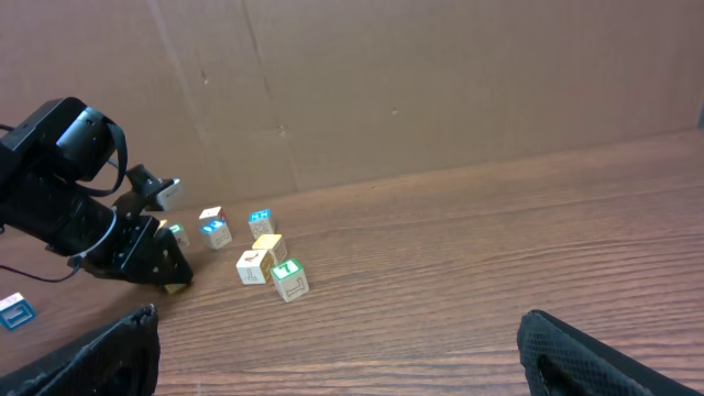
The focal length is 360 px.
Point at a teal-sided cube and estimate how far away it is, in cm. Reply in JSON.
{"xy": [18, 314], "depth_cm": 44.7}
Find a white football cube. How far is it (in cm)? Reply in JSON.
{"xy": [260, 218], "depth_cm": 51.6}
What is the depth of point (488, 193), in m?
0.512
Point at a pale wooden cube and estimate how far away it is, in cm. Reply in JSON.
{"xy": [292, 286], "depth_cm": 38.6}
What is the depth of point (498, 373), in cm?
26.8
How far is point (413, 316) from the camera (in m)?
0.335
